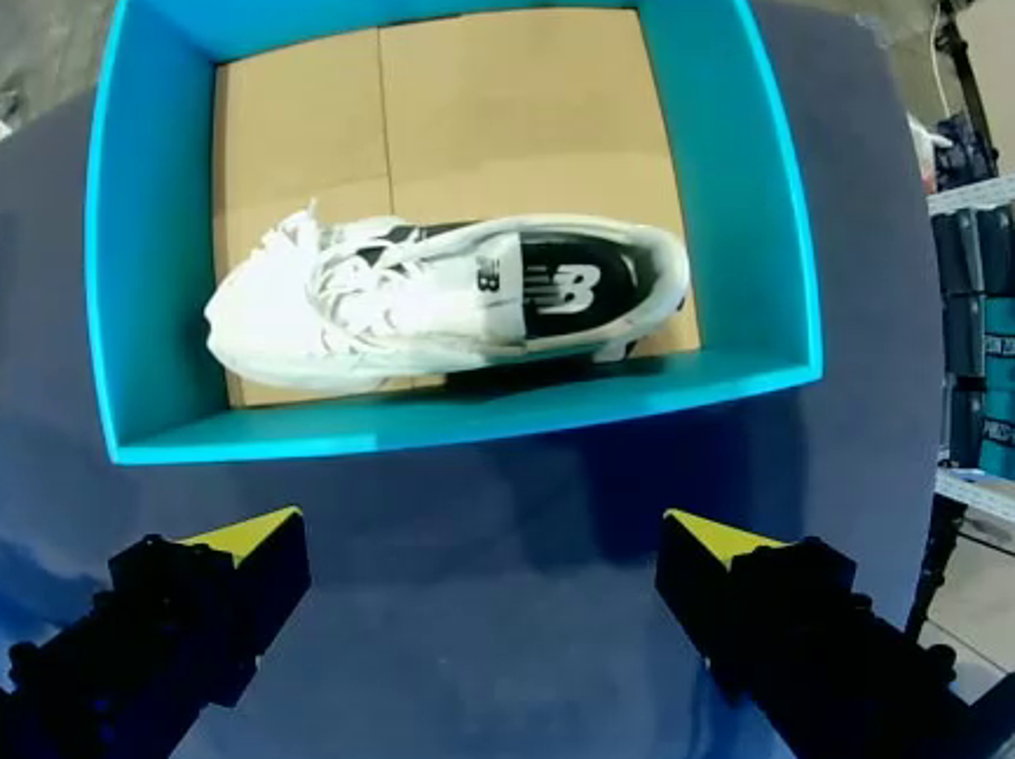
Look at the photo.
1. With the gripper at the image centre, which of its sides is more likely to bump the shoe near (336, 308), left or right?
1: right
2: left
2: left
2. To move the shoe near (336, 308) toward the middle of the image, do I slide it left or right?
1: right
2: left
1: right
